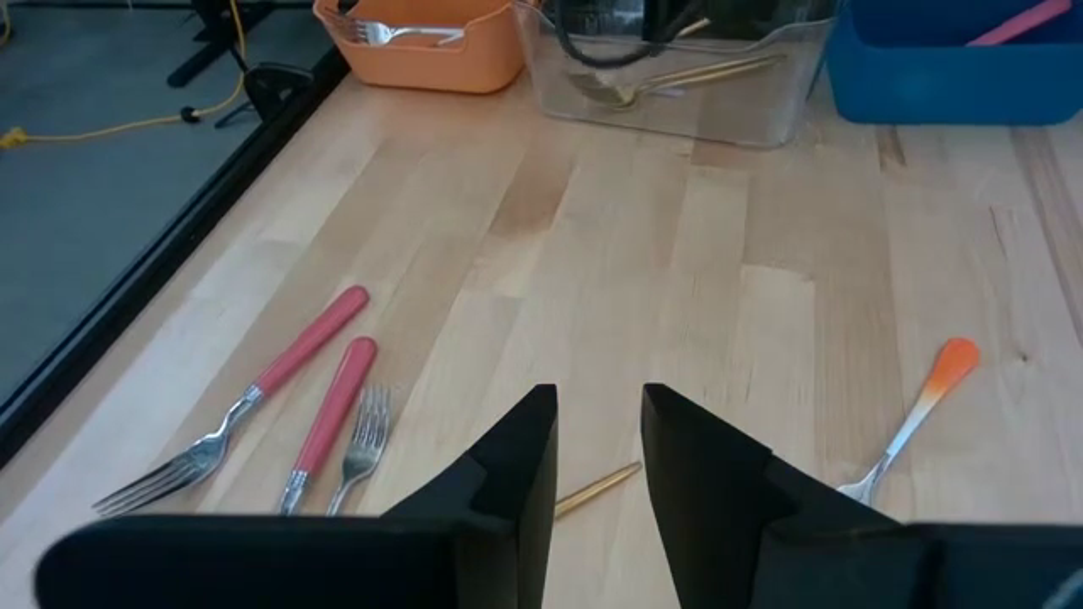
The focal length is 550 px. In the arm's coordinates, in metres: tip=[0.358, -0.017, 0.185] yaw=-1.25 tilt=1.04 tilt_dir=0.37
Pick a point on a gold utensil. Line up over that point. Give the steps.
Gold utensil: pixel (591, 491)
Going straight down, the gripper lands: below the image
Offset right in the image ≈ -0.003 m
Offset up in the image ≈ 0.057 m
Image right, in the arm's axes = (cos(yaw), sin(yaw)) = (cos(-1.25), sin(-1.25)) = (0.315, -0.949)
Image up, in the arm's axes = (-sin(yaw), cos(yaw)) = (0.949, 0.315)
Move = offset right · image right + offset up · image up = -0.003 · (0.315, -0.949) + 0.057 · (0.949, 0.315) = (0.053, 0.021) m
Target = tip + move = (0.358, -0.017) + (0.053, 0.021) = (0.411, 0.004) m
Distance to move = √(0.053² + 0.021²) = 0.057 m
Lined up to begin with (within 0.02 m)? 0.057 ≥ 0.02, so no
